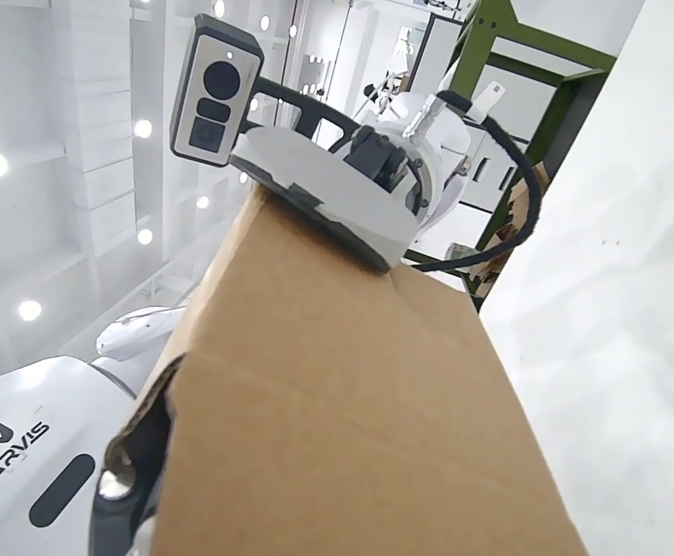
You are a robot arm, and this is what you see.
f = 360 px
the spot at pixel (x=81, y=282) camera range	4.074 m.
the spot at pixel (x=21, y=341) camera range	3.516 m.
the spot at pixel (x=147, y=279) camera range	5.058 m.
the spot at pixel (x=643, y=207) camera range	0.336 m.
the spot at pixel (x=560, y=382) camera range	0.382 m.
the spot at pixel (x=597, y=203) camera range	0.410 m.
